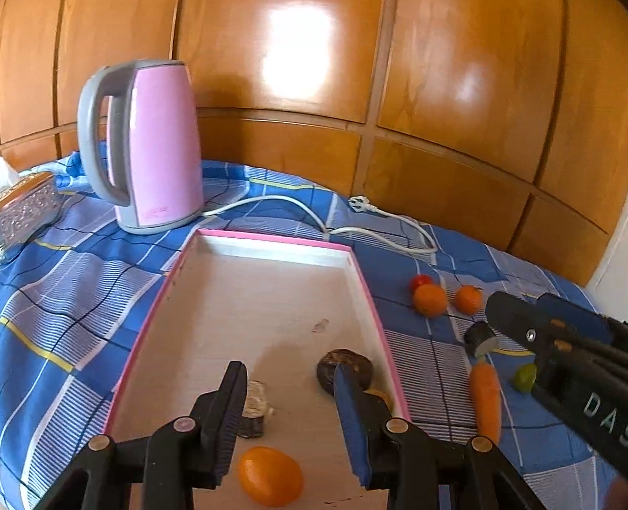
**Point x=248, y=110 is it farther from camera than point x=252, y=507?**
Yep

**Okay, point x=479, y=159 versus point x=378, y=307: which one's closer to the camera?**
Point x=378, y=307

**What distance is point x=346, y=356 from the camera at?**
20.4 cm

